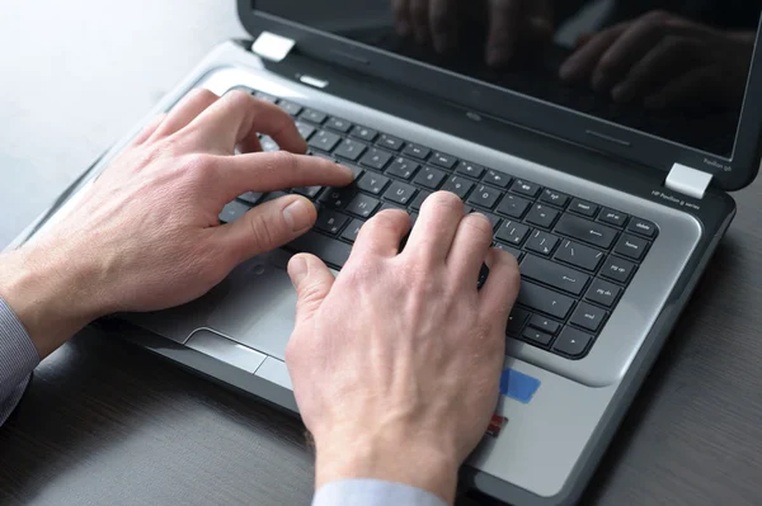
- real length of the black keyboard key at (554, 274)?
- 0.041 m
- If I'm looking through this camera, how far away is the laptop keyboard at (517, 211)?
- 0.911 m
